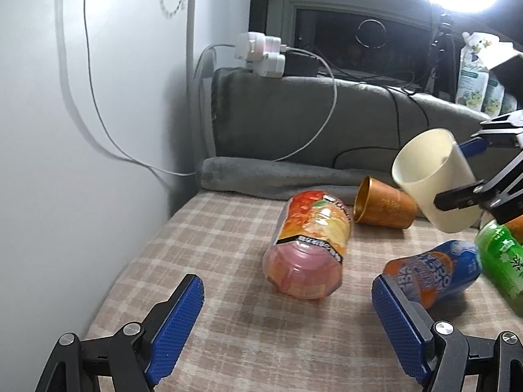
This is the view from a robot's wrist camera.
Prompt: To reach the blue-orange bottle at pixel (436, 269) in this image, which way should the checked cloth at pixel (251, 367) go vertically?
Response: up

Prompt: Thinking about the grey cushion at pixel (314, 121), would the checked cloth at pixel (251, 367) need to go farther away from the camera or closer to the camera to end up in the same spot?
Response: farther

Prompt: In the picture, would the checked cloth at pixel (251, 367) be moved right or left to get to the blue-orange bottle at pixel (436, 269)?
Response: right

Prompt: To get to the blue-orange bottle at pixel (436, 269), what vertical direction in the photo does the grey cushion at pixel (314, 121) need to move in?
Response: down

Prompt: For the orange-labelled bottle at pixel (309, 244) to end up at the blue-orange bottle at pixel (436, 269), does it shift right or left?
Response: right

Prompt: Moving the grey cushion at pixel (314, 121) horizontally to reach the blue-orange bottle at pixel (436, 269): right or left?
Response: right

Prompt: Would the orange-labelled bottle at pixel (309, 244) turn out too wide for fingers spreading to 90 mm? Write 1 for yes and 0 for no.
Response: 0

